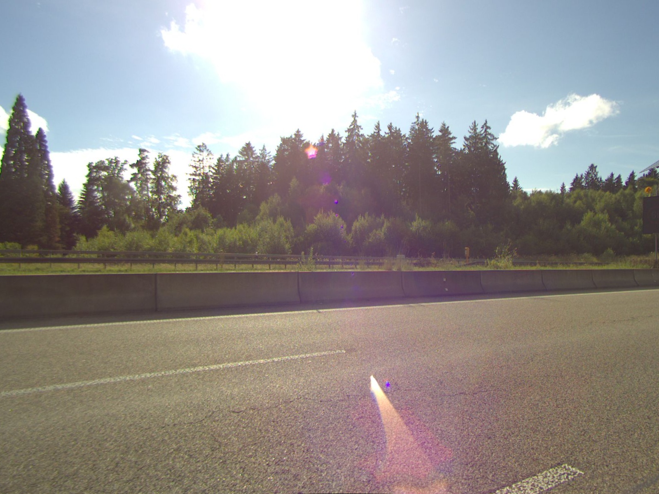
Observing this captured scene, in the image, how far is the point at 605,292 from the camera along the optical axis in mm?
14580

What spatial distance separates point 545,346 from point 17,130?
9826cm

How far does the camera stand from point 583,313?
967cm

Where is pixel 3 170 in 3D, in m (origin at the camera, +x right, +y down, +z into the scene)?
(-59.82, -13.56, 77.57)

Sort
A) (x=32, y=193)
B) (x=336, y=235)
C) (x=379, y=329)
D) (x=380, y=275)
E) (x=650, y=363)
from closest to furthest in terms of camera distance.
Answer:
(x=650, y=363), (x=379, y=329), (x=380, y=275), (x=336, y=235), (x=32, y=193)

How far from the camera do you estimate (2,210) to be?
3040 inches

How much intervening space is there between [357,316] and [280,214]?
48.7 meters

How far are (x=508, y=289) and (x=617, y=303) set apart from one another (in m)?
3.72

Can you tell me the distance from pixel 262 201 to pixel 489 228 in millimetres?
41986

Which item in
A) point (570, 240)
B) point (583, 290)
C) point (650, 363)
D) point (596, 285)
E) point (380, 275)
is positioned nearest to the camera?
point (650, 363)

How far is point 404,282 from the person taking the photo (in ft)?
41.8

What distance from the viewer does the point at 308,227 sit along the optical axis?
5295 centimetres

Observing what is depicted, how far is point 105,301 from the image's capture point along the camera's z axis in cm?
882

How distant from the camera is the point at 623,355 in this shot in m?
5.57

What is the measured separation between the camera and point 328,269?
38.0 feet

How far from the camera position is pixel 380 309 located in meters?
9.76

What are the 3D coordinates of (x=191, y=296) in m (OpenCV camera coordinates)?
(-3.25, 1.12, 9.73)

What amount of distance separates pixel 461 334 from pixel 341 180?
233 feet

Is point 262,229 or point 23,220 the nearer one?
point 262,229

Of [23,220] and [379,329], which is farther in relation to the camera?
[23,220]

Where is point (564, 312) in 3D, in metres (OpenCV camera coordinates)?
(5.69, 1.53, 9.55)

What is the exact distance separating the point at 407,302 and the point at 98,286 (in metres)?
7.33
